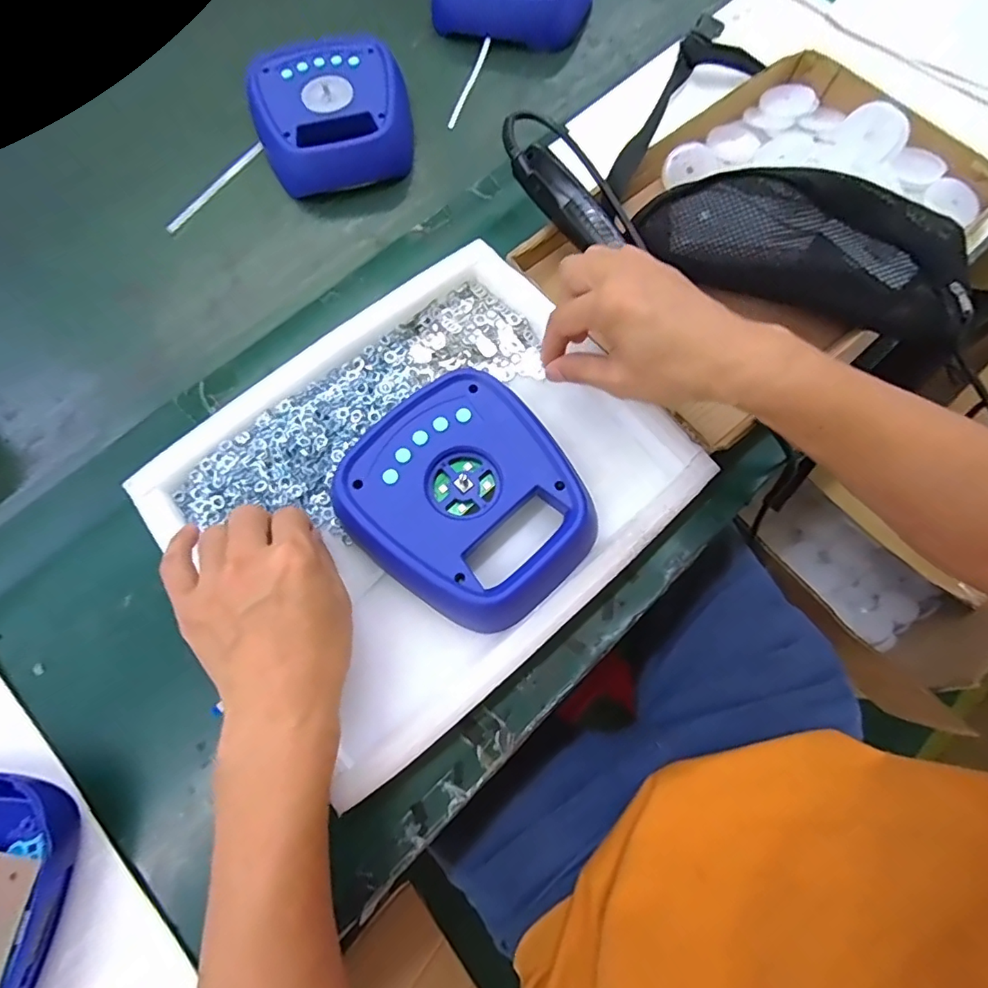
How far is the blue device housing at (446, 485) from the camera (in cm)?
38.5
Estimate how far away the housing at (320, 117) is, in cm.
55.3
